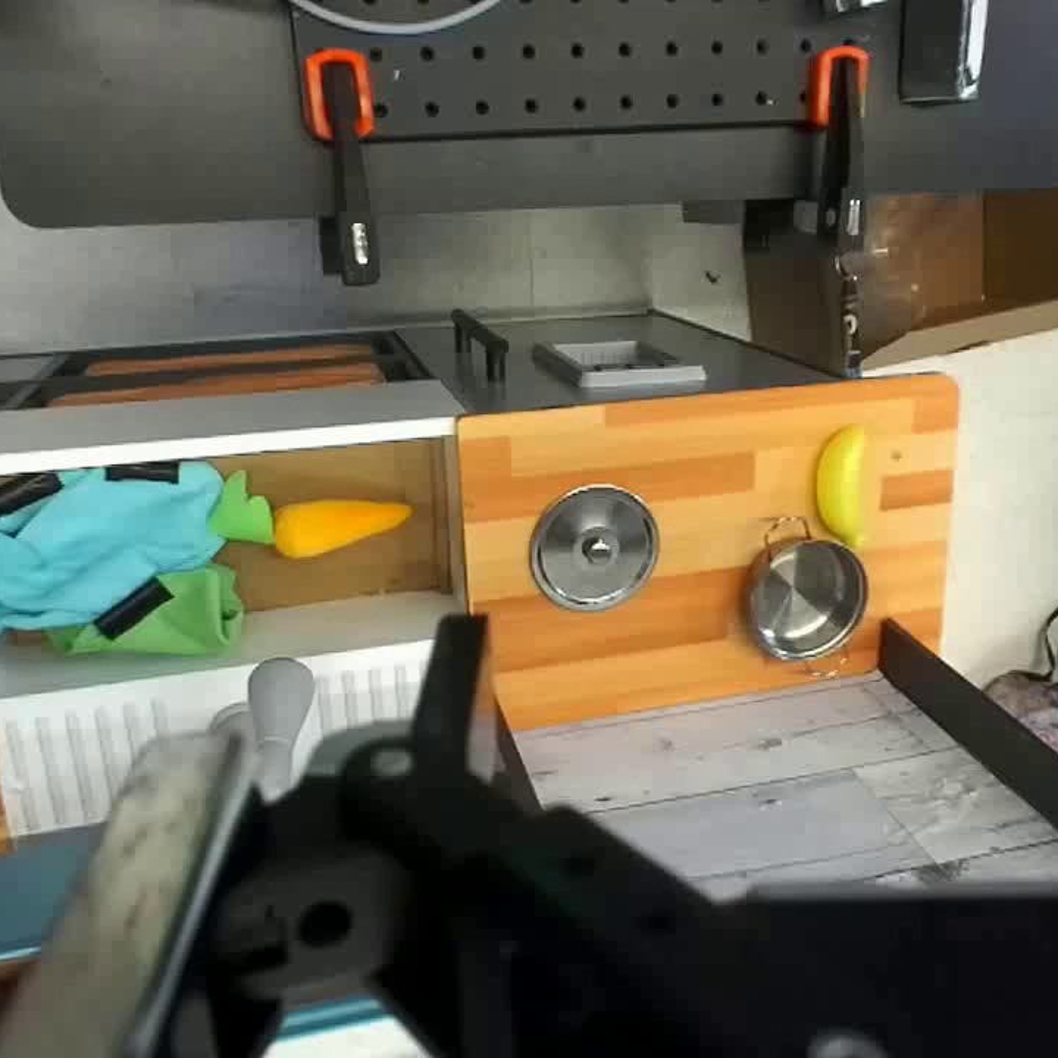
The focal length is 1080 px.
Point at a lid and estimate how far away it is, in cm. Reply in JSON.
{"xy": [595, 534], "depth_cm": 80.5}
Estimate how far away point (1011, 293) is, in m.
1.450
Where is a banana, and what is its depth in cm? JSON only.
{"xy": [844, 453], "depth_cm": 83.0}
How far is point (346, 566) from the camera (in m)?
0.857
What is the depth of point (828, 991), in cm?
7.4
